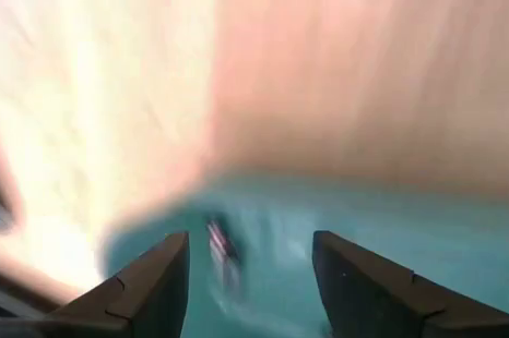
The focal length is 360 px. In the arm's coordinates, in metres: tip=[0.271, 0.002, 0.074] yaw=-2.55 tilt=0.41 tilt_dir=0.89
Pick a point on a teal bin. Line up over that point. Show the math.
Teal bin: pixel (485, 246)
Spot straight below the gripper: (305, 157)
Offset right in the picture ≈ 0.086 m
Offset up in the picture ≈ -0.030 m
Picture right, in the arm's axes = (cos(yaw), sin(yaw)) = (cos(-2.55), sin(-2.55)) = (-0.830, -0.558)
Picture up, in the arm's axes = (-sin(yaw), cos(yaw)) = (0.558, -0.830)
Move = offset right × picture right + offset up × picture up = 0.086 × (-0.830, -0.558) + (-0.030) × (0.558, -0.830) = (-0.088, -0.023) m
Target = tip + move = (0.271, 0.002) + (-0.088, -0.023) = (0.183, -0.021) m
Length of the move = √((-0.088)² + (-0.023)²) = 0.091 m
Lined up before moving (within 0.02 m)? 0.091 ≥ 0.02, so no
